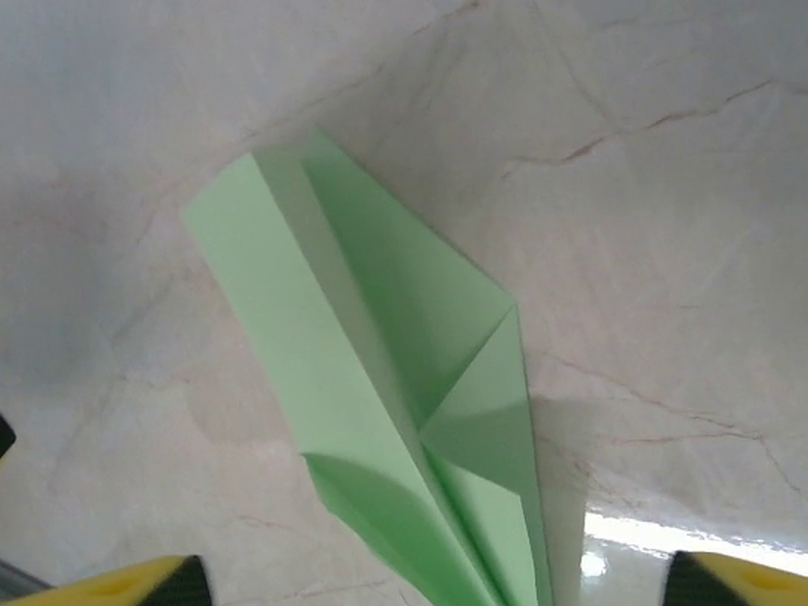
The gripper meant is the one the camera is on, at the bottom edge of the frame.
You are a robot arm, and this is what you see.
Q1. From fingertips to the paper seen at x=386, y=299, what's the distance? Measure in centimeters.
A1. 12.6

